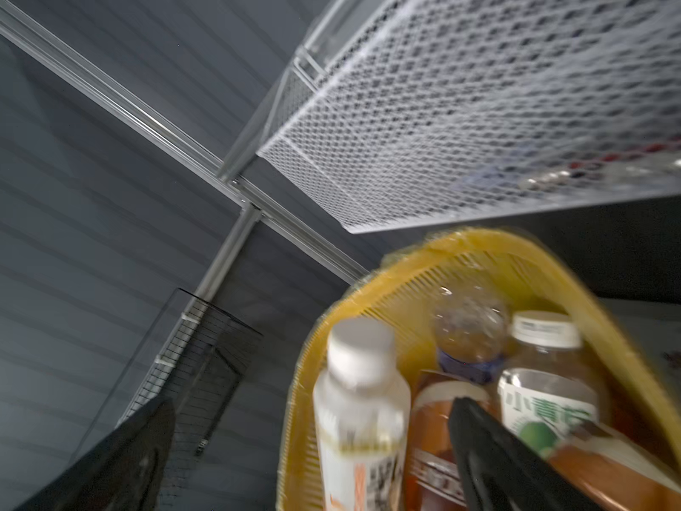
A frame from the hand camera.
far object the point at (178, 262) vs the point at (190, 441): point at (178, 262)
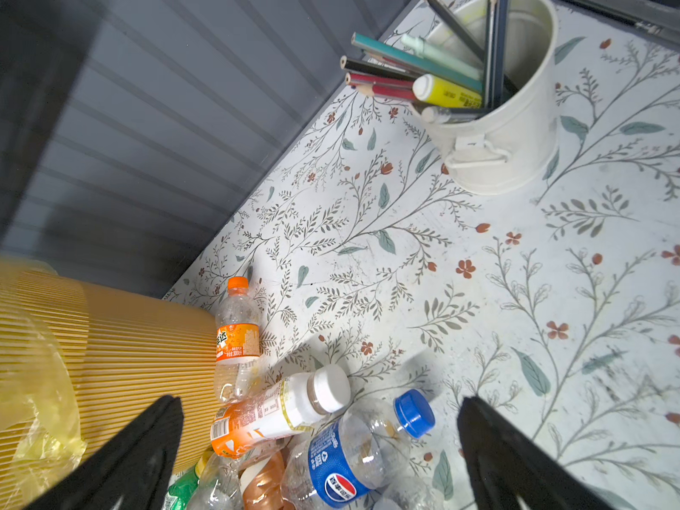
far object the point at (160, 283) vs the point at (210, 49): point at (160, 283)
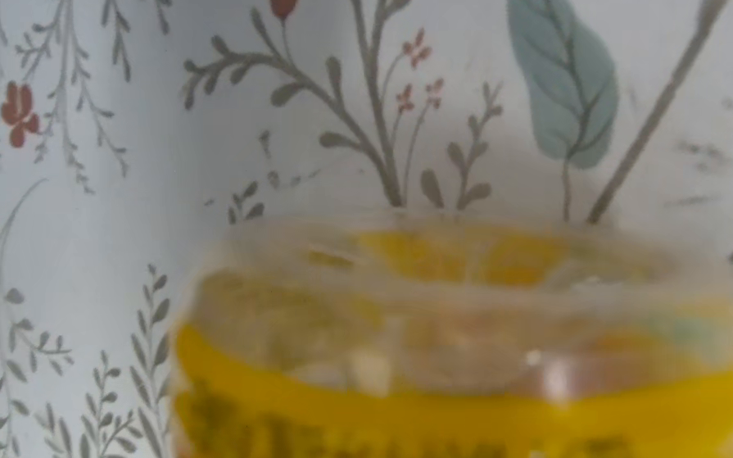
far object the point at (558, 149) vs the point at (219, 80): point at (219, 80)
